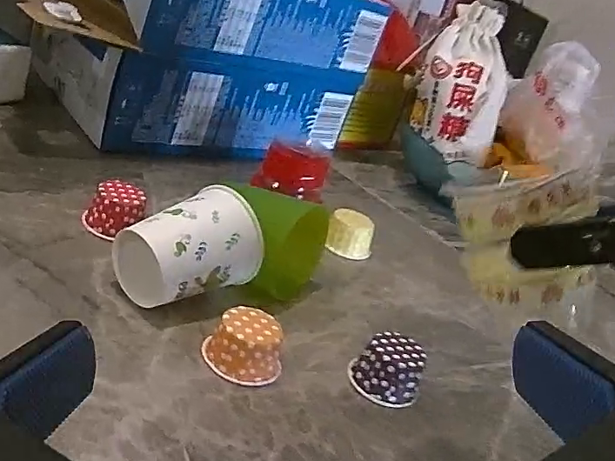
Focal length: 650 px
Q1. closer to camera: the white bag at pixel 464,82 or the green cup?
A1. The green cup.

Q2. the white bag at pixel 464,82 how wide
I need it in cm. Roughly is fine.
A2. 10 cm.

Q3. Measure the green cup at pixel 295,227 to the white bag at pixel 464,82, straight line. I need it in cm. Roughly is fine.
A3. 37 cm.

